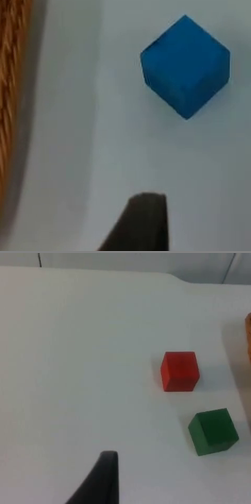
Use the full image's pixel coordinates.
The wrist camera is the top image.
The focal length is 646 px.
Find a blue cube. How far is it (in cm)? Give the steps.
Position in the image: (185, 65)
Opposite edges: (157, 94), (214, 37)
Apparent size = √((214 - 157)² + (94 - 37)²) = 81 px
True size ≈ 6.6 cm
Depth = focal length · true size / apparent size = 646 · 6.6 / 81 = 52.6 cm
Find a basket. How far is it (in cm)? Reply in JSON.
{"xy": [3, 55], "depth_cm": 47.6}
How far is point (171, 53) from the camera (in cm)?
48.7
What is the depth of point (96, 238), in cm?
47.1
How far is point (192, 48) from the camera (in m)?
0.488
